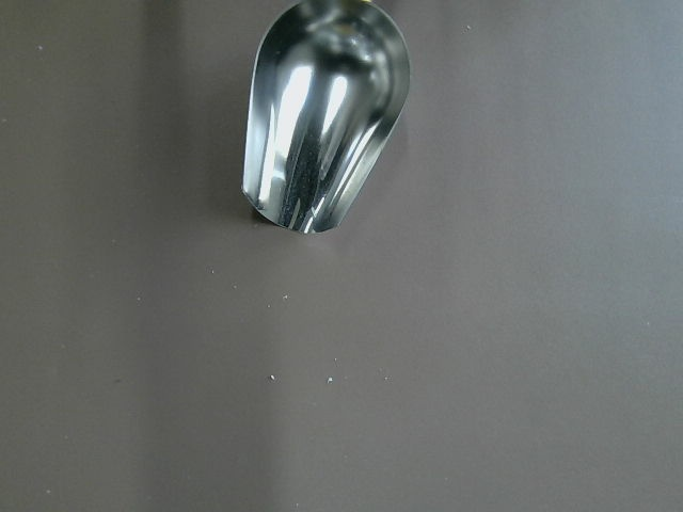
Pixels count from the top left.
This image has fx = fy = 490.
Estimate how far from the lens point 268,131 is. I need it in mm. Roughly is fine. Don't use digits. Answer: three hundred sixteen millimetres
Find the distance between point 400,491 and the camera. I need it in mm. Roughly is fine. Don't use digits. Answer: three hundred thirty-six millimetres
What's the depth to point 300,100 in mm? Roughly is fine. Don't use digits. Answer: three hundred eighteen millimetres
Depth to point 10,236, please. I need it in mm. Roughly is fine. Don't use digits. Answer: three hundred forty-one millimetres
